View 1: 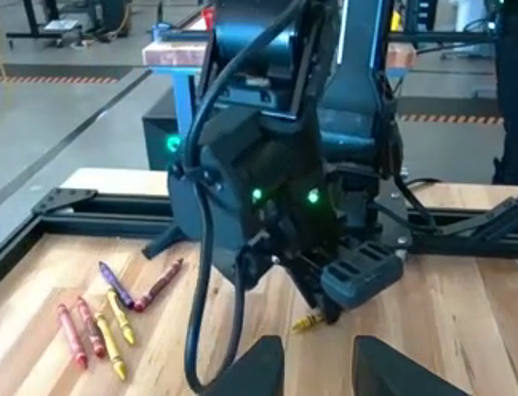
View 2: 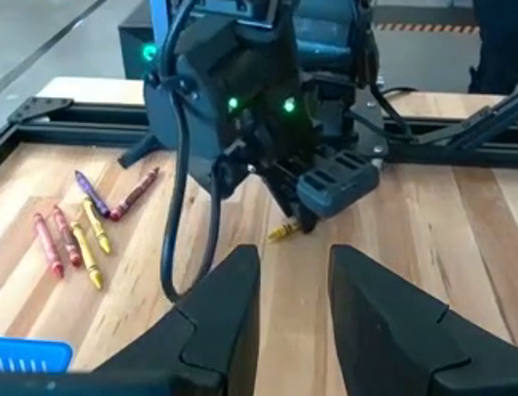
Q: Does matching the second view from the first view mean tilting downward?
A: yes
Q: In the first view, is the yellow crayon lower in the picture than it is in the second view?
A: yes
